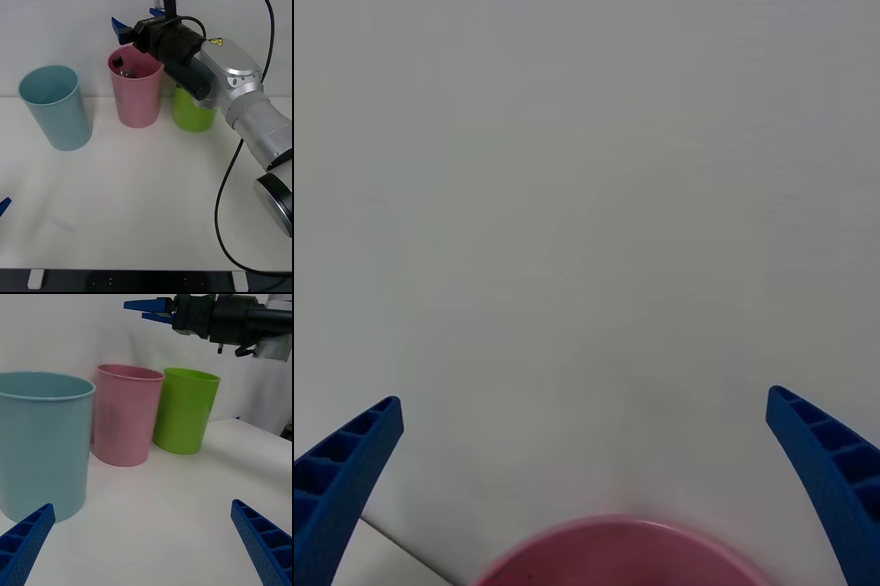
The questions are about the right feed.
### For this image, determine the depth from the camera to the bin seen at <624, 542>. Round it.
Estimated at 26 centimetres.

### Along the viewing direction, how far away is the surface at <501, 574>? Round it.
Somewhere near 25 centimetres.

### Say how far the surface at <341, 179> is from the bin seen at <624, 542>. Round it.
approx 27 centimetres

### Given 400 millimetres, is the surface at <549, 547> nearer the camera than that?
Yes

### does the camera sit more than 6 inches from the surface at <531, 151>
Yes

